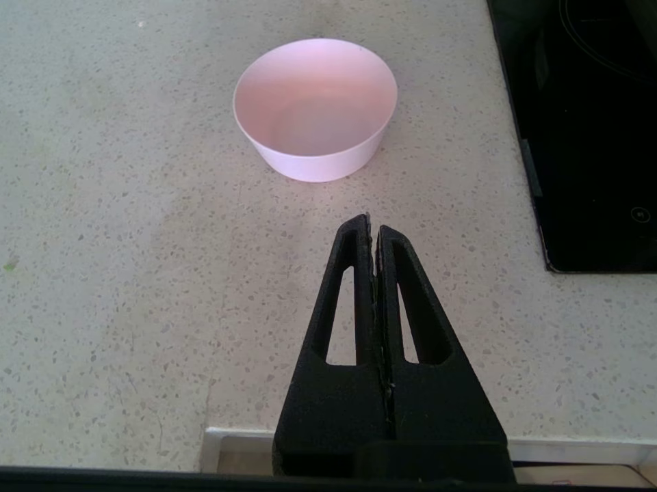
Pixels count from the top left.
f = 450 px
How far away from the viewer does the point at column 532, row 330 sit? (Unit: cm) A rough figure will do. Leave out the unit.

29

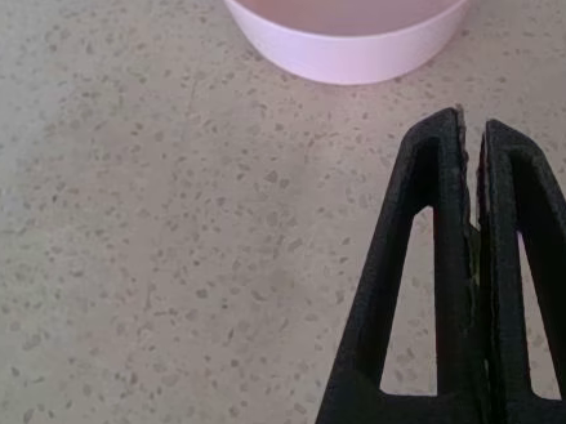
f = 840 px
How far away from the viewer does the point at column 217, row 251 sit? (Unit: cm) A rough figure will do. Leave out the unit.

32

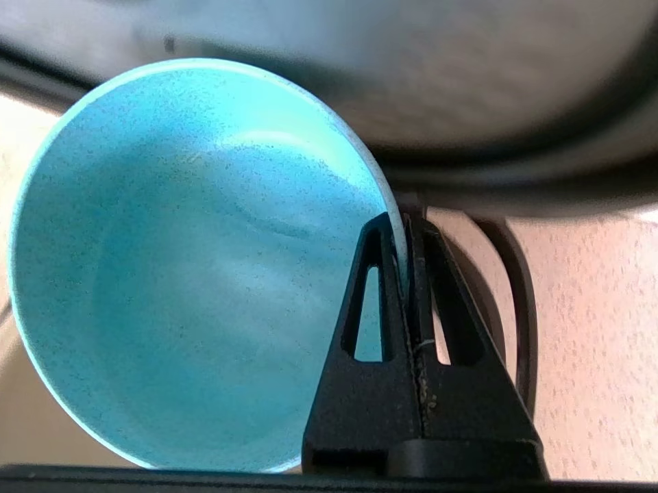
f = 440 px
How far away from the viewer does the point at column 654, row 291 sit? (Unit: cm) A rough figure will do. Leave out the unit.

35

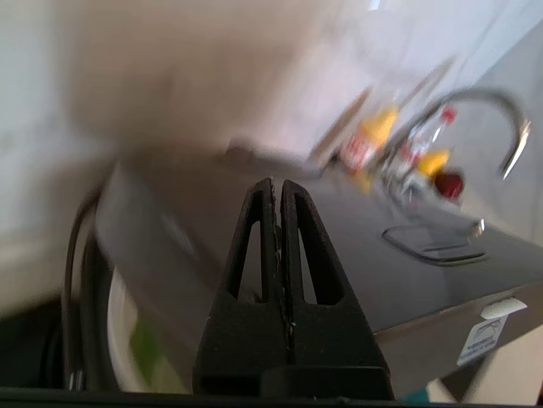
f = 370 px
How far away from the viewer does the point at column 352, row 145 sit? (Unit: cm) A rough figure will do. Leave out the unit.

76

